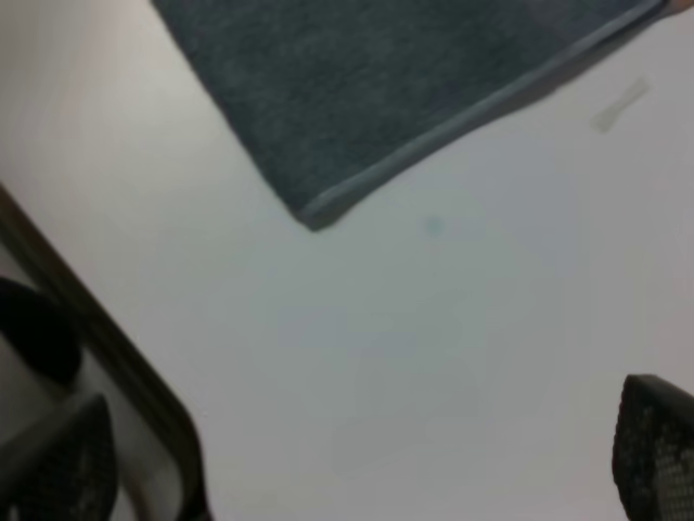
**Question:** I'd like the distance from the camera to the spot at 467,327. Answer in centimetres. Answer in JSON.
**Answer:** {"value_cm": 33.5}

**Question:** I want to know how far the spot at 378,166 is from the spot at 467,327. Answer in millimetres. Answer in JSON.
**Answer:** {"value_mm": 93}

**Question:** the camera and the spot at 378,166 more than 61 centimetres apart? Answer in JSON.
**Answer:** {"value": false}

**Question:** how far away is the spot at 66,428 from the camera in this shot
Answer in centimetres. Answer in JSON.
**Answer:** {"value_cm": 9.2}

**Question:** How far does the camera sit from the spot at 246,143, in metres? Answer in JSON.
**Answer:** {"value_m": 0.333}

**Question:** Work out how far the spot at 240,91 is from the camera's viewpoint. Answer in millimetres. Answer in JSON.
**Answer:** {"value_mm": 335}

